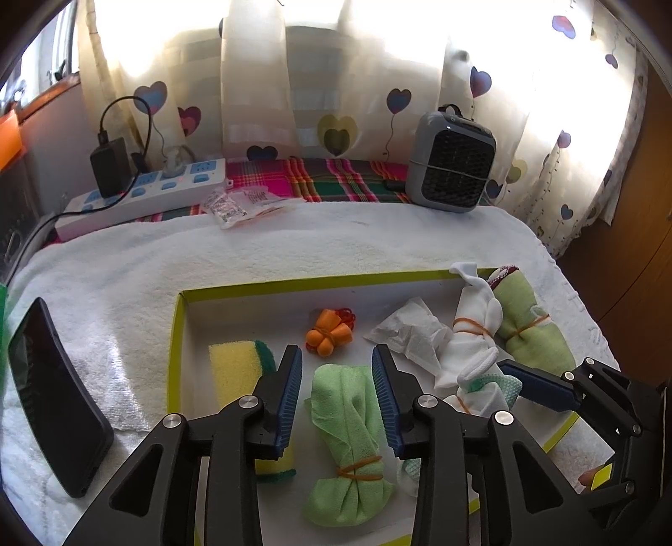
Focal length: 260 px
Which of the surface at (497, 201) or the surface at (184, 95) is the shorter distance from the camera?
surface at (184, 95)
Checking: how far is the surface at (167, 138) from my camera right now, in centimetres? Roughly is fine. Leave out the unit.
25
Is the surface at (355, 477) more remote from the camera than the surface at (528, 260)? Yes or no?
No
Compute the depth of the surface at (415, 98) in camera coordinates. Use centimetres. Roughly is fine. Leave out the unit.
30
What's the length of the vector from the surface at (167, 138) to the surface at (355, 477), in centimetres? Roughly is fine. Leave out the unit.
40
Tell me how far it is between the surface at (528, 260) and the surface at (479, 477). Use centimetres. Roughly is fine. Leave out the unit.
31
